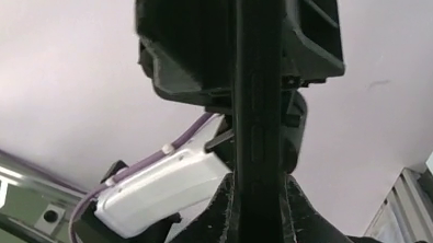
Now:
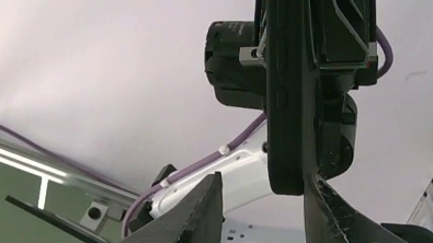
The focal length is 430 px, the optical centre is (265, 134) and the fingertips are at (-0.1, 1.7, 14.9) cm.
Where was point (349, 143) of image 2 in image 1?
[293, 146]
